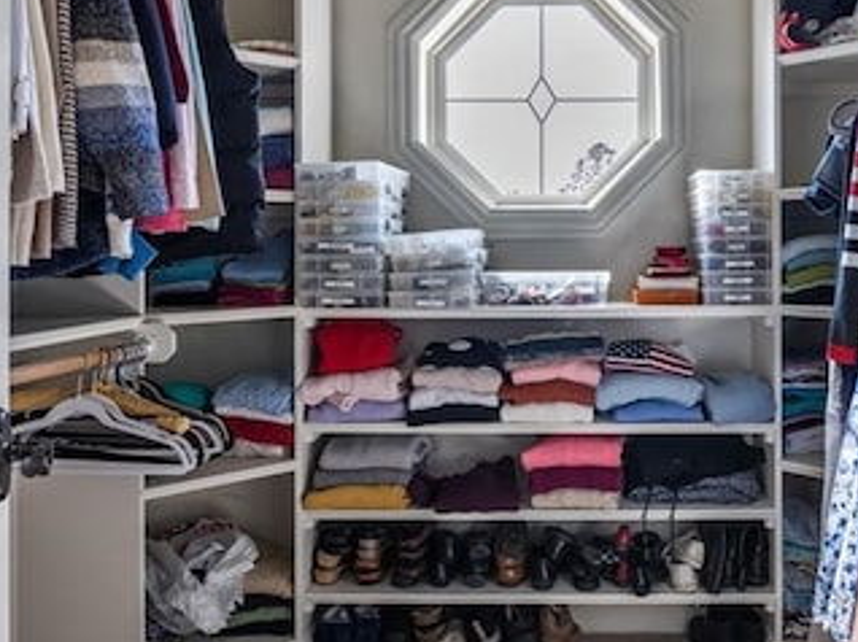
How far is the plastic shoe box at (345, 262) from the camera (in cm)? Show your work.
Edge pixels: (295, 260), (385, 260)
True size ≈ 22.9 cm
Size in pixels = 385 − 295 = 90 px
Focal length ≈ 860 px
Distance from the camera = focal length × true size / size in pixels = 860 × 22.9 / 90 = 218.8 cm
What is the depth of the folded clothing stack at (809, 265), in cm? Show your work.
Edge pixels: (809, 234), (809, 304)
True size ≈ 17.9 cm
Size in pixels = 304 − 234 = 70 px
Distance from the camera = focal length × true size / size in pixels = 860 × 17.9 / 70 = 219.9 cm
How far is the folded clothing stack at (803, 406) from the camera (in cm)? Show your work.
Edge pixels: (803, 355), (803, 456)
True size ≈ 25.8 cm
Size in pixels = 456 − 355 = 101 px
Distance from the camera = focal length × true size / size in pixels = 860 × 25.8 / 101 = 219.7 cm
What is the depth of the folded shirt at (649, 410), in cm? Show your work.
Edge pixels: (604, 411), (706, 412)
True size ≈ 26.2 cm
Size in pixels = √((706 − 604)² + (412 − 411)²) = 102 px
Distance from the camera = focal length × true size / size in pixels = 860 × 26.2 / 102 = 220.9 cm
